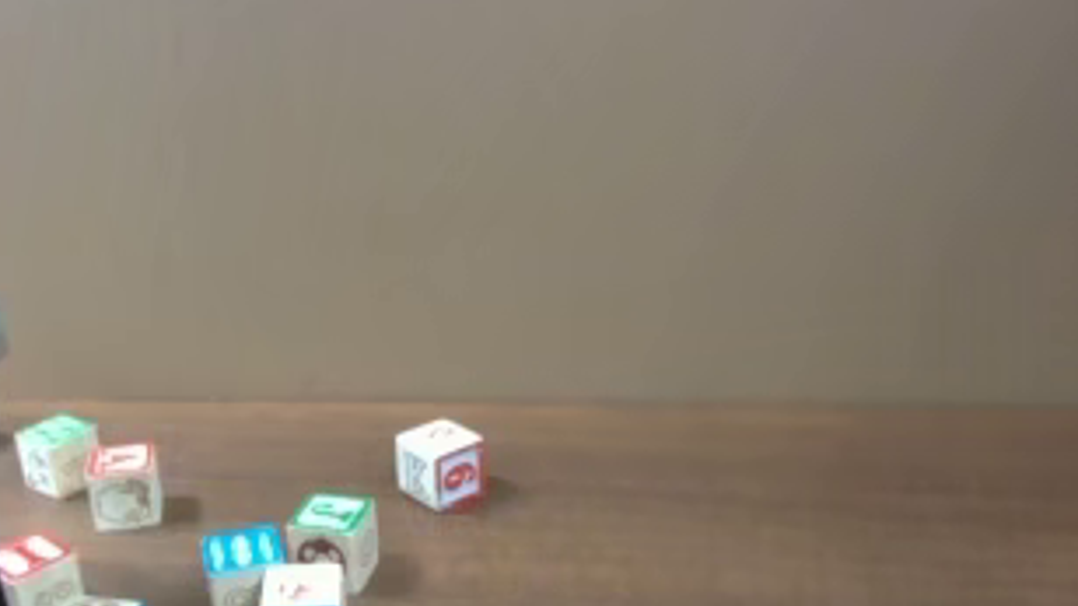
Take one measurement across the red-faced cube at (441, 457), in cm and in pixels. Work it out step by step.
Physical size: about 4.0 cm
Edge pixels: (441, 422), (441, 509)
Apparent size = 509 - 422 = 87 px
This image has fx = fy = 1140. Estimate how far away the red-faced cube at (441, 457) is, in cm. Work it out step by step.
Depth = focal length * physical size / apparent size = 1140 * 4.0 / 87 = 52.4 cm
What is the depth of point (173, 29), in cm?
57.8
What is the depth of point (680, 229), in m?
0.583
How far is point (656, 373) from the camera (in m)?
0.620
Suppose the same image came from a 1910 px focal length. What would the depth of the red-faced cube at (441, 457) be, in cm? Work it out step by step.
Depth = focal length * physical size / apparent size = 1910 * 4.0 / 87 = 87.8 cm
